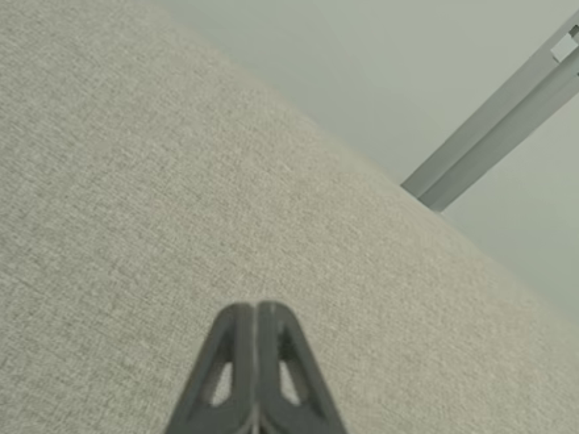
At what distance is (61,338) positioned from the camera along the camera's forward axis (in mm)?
194

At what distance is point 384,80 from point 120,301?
0.600 metres

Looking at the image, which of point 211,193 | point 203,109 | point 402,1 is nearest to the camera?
point 211,193

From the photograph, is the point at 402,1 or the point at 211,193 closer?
the point at 211,193

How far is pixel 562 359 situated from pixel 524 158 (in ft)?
1.401

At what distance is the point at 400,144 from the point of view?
80.6 cm

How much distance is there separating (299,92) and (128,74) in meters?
0.466

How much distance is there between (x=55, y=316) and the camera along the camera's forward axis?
0.651 ft

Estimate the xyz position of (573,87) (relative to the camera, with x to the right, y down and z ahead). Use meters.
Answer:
(0.314, -0.142, 0.756)

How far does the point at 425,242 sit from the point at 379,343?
0.140 meters

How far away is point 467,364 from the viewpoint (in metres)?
0.334

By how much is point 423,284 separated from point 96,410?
0.744 feet

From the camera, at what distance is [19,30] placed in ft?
0.965

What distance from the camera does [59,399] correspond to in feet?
0.592

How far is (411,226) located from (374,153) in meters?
0.397

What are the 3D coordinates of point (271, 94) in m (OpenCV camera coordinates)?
(-0.012, -0.083, 0.448)

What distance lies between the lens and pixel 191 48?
407mm

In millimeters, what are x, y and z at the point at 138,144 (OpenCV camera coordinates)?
(-68, -33, 289)

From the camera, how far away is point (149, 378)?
0.204 metres

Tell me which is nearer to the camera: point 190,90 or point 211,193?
point 211,193

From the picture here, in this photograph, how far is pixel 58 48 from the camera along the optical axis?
12.01 inches

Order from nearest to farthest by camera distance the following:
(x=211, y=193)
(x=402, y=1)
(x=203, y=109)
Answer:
(x=211, y=193), (x=203, y=109), (x=402, y=1)
